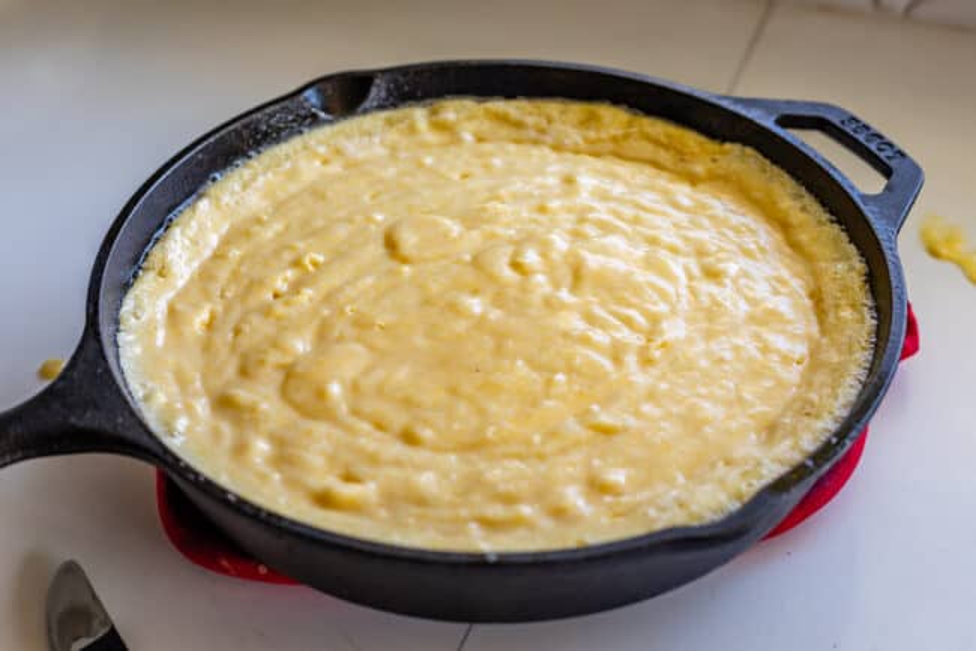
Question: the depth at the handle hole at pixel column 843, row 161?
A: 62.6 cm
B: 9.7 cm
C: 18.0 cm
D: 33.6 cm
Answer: A

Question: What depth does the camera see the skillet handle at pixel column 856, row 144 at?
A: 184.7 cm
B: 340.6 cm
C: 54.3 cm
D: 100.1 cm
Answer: C

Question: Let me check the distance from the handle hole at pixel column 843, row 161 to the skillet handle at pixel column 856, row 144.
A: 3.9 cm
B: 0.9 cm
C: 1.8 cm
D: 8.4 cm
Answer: D

